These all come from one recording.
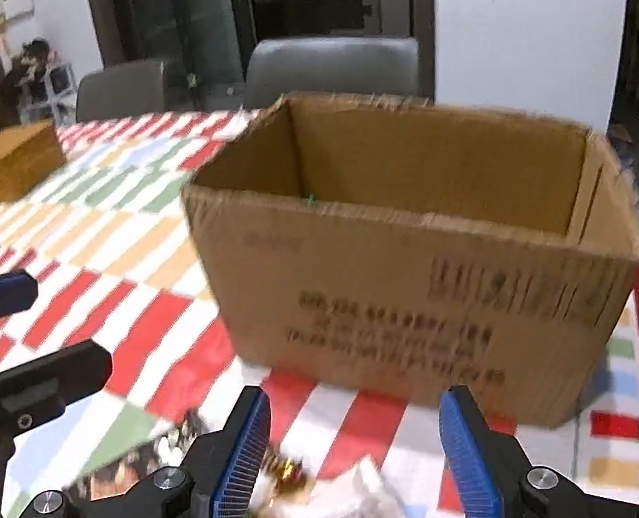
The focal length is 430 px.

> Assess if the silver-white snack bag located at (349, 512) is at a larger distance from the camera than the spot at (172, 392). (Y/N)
N
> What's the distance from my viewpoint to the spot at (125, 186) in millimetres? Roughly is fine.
approx. 595 mm
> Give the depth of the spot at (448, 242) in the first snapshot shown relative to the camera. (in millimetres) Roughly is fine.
approx. 172 mm
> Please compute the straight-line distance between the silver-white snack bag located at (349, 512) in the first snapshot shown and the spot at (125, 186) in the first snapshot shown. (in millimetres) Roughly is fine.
approx. 555 mm
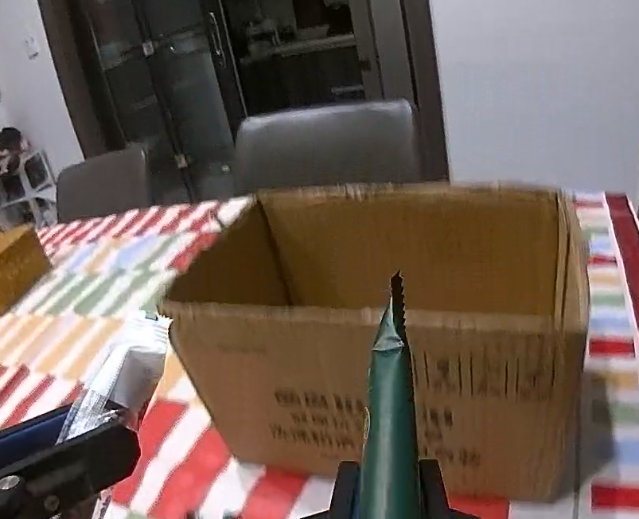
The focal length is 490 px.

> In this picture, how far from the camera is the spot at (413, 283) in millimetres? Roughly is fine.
approx. 374 mm
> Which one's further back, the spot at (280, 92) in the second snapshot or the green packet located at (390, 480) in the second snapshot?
the spot at (280, 92) in the second snapshot
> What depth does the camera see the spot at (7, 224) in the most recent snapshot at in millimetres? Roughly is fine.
approx. 2177 mm
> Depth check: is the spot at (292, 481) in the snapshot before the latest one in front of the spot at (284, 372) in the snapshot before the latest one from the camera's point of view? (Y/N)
Y
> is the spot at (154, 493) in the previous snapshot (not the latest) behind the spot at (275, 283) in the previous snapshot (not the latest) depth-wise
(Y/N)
N
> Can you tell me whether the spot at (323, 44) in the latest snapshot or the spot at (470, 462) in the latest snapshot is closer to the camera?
the spot at (470, 462) in the latest snapshot
